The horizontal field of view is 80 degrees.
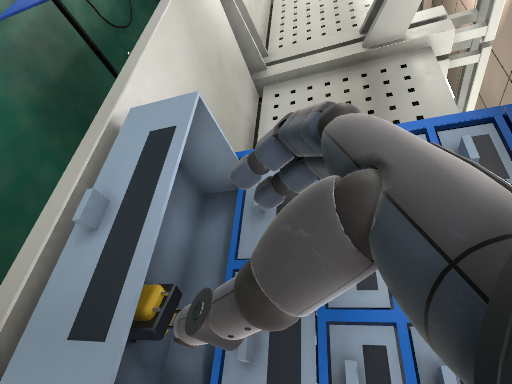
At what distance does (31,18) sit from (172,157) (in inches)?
24.58

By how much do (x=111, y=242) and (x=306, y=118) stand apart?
0.144 m

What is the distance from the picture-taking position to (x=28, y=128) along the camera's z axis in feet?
1.856

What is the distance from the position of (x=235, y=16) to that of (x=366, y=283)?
1.987 feet

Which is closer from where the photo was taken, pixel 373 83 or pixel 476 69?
pixel 373 83

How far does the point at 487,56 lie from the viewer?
0.635 metres

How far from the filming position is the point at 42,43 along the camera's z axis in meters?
0.613

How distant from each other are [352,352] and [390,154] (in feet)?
0.576

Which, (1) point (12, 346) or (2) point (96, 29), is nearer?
(1) point (12, 346)

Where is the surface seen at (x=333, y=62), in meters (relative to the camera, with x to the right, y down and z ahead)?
(0.171, -0.285, 0.666)

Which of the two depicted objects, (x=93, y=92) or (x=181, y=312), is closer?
(x=181, y=312)

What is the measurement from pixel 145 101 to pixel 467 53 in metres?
0.683

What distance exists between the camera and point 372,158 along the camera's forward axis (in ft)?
0.250

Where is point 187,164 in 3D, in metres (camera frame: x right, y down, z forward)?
(-0.077, -0.031, 0.340)

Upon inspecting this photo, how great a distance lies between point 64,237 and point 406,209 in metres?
0.238

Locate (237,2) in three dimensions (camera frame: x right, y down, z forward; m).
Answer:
(-0.040, -0.412, 0.658)

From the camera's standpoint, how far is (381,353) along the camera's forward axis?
195 mm

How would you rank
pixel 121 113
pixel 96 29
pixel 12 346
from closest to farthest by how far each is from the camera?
pixel 12 346 < pixel 121 113 < pixel 96 29

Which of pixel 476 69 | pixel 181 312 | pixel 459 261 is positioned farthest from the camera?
pixel 476 69

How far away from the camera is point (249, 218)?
0.952 ft

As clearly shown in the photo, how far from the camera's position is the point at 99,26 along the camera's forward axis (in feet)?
2.508

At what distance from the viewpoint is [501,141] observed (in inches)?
9.78

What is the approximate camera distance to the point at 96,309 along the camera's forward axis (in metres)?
0.165
